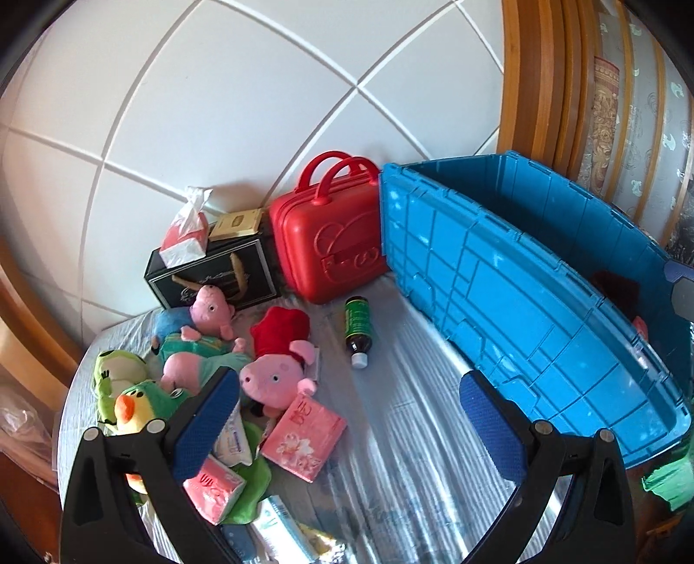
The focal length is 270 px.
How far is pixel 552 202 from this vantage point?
1.498 feet

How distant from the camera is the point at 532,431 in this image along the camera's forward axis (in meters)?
0.06

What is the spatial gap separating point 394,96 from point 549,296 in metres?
0.56

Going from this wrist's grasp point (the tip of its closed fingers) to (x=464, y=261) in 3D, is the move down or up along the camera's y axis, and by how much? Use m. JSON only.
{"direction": "up", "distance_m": 0.077}

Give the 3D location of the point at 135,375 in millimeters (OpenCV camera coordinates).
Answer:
(-438, 168, 406)

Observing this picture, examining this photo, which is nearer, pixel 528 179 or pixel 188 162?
pixel 188 162

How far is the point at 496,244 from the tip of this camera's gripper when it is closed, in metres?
0.23

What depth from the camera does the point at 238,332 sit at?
0.55 metres

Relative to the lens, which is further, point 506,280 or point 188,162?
point 188,162

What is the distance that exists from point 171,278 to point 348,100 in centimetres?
54.4

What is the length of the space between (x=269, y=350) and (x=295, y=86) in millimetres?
527

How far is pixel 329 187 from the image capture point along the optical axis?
454 millimetres

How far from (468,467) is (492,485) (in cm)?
5.9

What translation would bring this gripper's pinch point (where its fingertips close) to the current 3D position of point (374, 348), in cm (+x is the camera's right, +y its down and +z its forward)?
(5.4, 7.1, 37.9)

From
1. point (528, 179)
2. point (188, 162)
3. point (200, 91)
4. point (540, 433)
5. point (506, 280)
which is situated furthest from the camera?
point (528, 179)

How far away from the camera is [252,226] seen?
1.644 feet

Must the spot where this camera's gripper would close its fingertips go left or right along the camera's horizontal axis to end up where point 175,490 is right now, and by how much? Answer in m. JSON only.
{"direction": "left", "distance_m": 0.042}

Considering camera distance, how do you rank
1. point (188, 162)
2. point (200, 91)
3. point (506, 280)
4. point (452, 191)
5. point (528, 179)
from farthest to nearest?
point (528, 179) → point (188, 162) → point (200, 91) → point (452, 191) → point (506, 280)

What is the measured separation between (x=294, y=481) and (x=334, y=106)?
0.73 m

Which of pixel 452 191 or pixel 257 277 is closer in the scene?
pixel 452 191

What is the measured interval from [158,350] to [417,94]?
873mm

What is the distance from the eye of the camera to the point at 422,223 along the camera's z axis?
1.202 feet

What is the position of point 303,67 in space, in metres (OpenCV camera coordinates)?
(-0.090, -0.470, 0.400)

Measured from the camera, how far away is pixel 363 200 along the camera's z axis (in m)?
0.48

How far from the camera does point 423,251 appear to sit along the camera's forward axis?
15.47 inches

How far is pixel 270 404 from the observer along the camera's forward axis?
14.84 inches

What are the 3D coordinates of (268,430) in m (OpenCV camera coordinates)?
(-0.123, 0.213, 0.366)
